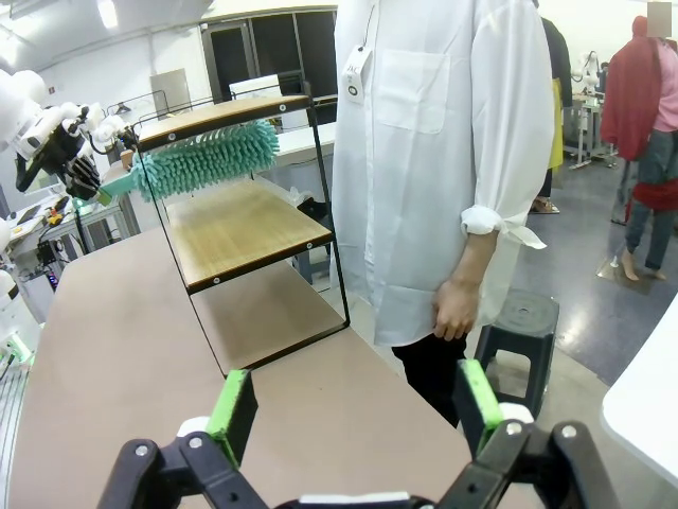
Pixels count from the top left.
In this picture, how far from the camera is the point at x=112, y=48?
~448.1 centimeters
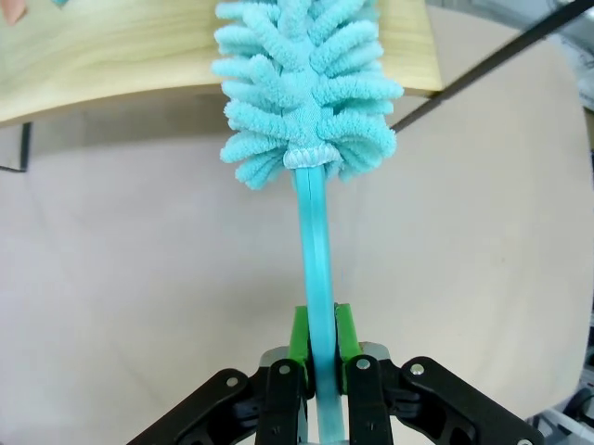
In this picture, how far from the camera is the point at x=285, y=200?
~33.5 centimeters
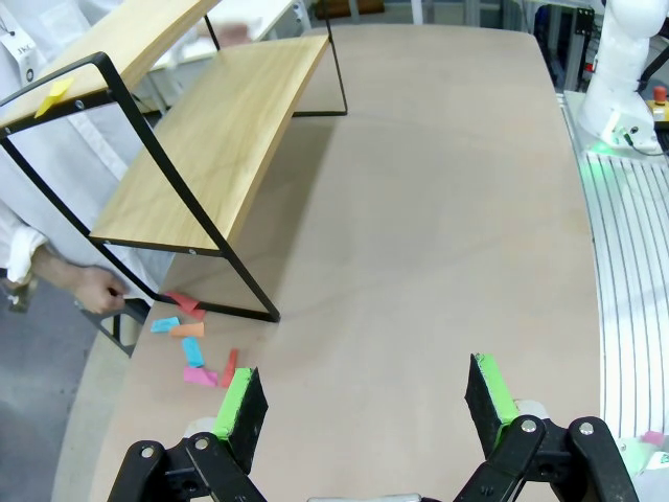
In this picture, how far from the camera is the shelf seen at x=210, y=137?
~42.5 centimeters
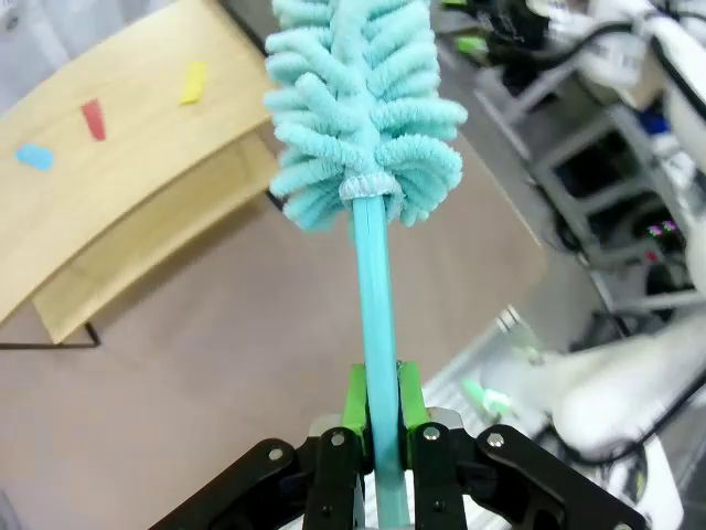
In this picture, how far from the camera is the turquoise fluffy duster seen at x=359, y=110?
~10.6 centimeters
